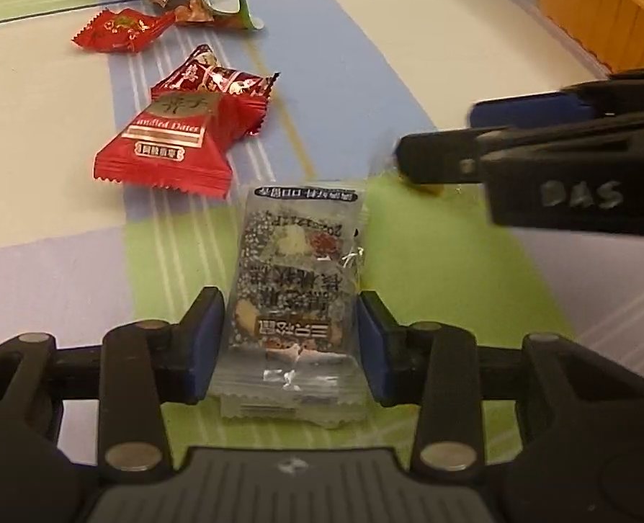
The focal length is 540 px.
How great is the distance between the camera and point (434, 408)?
7.7 cm

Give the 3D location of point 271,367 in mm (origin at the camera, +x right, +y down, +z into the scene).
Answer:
(-13, 28, 142)

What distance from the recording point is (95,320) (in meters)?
0.168

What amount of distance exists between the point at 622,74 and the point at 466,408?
6.64 inches

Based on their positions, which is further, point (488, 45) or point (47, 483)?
point (488, 45)

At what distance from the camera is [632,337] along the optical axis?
193 mm

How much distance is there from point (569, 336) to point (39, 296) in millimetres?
193

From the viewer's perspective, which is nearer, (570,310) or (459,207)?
(570,310)

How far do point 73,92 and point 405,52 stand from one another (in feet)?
0.600

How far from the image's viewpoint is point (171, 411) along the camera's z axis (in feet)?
0.491

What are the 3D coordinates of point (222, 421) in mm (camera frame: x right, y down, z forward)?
(-28, 47, 150)

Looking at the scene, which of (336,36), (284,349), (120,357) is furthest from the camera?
(336,36)

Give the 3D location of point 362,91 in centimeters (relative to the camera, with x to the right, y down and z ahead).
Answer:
(2.1, -8.5, 26.0)

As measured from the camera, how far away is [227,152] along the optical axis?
0.222 m

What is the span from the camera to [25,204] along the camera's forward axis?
0.618 ft

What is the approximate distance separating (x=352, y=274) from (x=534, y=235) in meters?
0.104

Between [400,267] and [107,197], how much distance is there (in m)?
0.116

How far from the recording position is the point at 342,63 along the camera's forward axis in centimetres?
27.3

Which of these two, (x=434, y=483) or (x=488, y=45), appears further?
(x=488, y=45)

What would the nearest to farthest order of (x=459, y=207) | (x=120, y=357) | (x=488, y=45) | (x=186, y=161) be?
(x=120, y=357), (x=186, y=161), (x=459, y=207), (x=488, y=45)

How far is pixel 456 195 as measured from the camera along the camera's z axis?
22.7 centimetres

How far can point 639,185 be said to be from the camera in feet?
0.351

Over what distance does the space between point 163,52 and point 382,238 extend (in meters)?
0.153
